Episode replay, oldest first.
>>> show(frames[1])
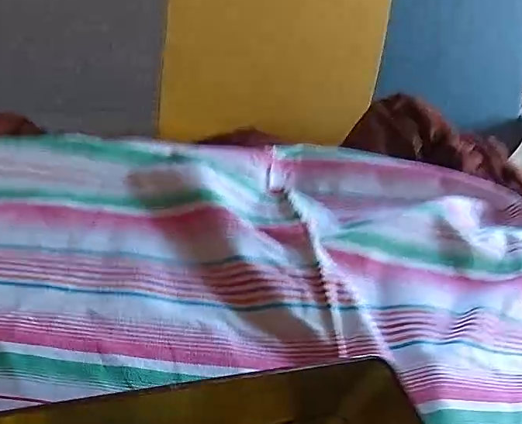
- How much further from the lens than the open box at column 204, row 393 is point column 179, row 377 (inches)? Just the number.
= 2
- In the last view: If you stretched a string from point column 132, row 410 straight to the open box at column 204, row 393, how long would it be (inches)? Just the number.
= 1
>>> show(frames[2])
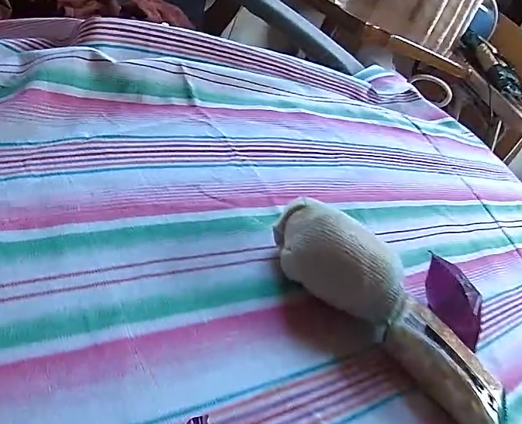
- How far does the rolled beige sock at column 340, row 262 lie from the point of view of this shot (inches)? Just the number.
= 10
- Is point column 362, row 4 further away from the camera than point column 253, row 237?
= yep
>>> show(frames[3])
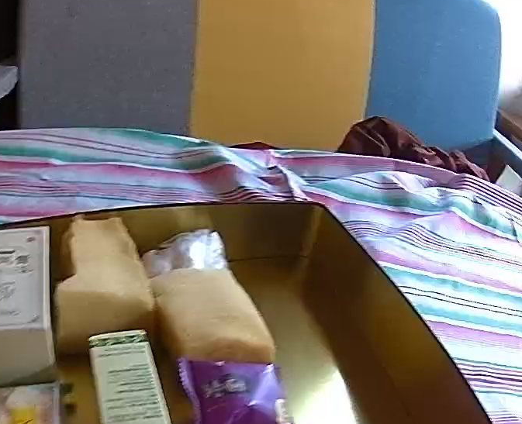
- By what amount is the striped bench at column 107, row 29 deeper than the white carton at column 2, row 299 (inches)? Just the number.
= 28
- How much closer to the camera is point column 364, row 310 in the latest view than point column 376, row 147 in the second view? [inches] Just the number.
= 6
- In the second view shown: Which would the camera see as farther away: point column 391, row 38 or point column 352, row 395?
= point column 391, row 38
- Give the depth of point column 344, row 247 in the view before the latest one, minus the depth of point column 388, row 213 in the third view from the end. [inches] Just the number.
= -5
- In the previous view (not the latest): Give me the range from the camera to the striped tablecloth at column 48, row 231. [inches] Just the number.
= 8
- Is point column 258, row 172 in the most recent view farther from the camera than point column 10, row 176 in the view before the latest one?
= yep
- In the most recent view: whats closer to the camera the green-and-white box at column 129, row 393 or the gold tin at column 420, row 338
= green-and-white box
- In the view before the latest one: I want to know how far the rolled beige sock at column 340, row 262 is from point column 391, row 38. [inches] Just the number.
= 33
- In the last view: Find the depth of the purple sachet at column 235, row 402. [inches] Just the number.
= 8
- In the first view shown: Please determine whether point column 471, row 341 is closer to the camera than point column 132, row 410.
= nope
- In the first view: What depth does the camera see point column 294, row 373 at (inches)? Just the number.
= 7
